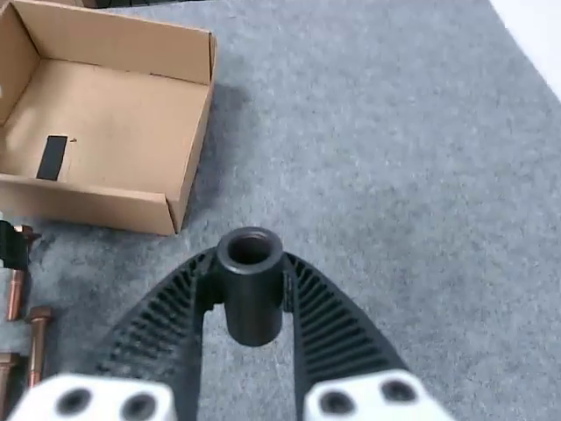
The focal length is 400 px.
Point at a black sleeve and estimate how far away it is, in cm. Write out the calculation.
Position in the image: (251, 290)
Endpoints: (223, 285), (283, 287)
Apparent span = √((283 - 223)² + (287 - 285)²) = 60 px
True span ≈ 1.9 cm
Distance = focal length × true span / apparent span = 400 × 1.9 / 60 = 12.7 cm
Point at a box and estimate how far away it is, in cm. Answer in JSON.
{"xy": [105, 201], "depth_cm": 29.8}
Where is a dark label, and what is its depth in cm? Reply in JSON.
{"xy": [53, 159], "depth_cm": 36.8}
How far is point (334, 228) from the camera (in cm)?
37.7
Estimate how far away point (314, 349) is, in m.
0.092
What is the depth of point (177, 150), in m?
0.382
